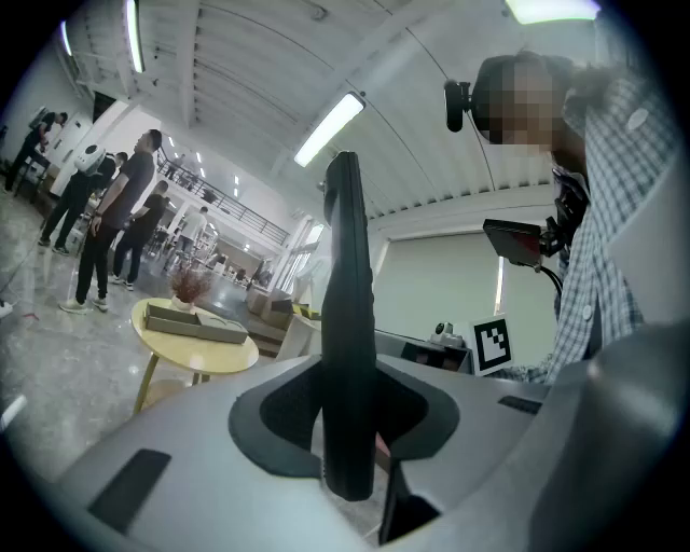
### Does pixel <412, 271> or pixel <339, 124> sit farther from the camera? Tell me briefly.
That would be pixel <412, 271>.

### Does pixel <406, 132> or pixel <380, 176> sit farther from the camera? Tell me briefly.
That would be pixel <380, 176>.

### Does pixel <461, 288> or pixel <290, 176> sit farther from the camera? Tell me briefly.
That would be pixel <290, 176>.

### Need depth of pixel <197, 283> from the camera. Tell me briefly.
Looks like 0.57 metres.

